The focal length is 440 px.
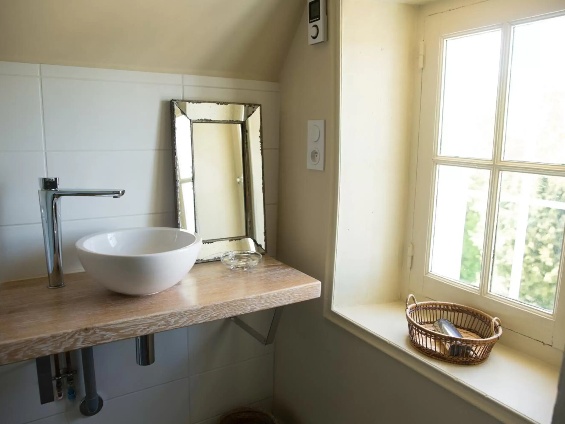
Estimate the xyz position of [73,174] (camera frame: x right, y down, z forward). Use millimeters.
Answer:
(-652, -117, 1355)

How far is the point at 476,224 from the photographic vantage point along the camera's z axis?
4.43 feet

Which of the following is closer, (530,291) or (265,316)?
(530,291)

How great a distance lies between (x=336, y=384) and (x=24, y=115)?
4.30 ft

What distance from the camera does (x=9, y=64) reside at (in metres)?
1.24

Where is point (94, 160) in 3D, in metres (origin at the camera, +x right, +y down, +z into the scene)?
(-0.60, -0.16, 1.38)

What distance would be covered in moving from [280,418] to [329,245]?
88 centimetres

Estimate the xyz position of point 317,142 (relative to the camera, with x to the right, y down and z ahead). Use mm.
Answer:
(117, -235, 1473)

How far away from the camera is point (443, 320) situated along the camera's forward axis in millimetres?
1269

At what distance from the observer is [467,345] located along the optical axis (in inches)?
44.1

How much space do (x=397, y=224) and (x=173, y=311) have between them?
84 centimetres

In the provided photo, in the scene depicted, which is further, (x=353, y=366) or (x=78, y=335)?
(x=353, y=366)

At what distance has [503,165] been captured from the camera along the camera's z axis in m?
1.25

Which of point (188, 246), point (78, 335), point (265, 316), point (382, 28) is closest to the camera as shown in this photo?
point (78, 335)

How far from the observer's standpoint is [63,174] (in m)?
1.34

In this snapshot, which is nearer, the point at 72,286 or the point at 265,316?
the point at 72,286

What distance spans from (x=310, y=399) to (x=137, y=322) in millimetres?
892

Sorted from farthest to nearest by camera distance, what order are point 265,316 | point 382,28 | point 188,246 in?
point 265,316
point 382,28
point 188,246

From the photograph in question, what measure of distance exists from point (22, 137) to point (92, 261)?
485mm

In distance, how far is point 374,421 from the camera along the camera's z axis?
137 centimetres

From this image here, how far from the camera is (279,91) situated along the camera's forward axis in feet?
5.54

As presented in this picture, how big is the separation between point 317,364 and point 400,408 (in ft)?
1.31

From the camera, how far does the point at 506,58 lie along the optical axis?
4.01 ft
